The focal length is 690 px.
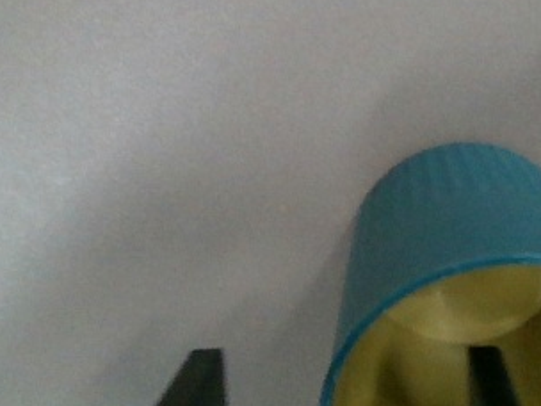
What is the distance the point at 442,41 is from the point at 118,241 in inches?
4.89

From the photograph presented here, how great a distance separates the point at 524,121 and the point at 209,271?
11.5 cm

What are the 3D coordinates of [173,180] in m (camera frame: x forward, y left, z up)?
(0.232, 0.030, 0.008)

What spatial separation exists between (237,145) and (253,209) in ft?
0.072

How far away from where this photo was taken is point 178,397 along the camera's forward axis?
0.470 ft

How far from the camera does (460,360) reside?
219mm

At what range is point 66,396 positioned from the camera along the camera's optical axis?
10.35 inches

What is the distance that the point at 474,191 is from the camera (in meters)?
0.168

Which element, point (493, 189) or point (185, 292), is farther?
point (185, 292)

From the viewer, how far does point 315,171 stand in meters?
0.224

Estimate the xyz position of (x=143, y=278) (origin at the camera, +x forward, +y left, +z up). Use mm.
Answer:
(245, 41, -24)

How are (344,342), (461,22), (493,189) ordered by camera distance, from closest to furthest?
(344,342), (493,189), (461,22)

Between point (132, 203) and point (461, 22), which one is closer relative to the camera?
point (461, 22)

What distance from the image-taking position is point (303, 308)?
238 millimetres

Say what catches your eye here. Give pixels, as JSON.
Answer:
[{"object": "teal ribbed cup", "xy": [493, 301]}]

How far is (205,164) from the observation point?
0.229 meters

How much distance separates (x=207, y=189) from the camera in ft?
0.760

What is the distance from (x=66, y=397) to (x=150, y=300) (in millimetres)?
49
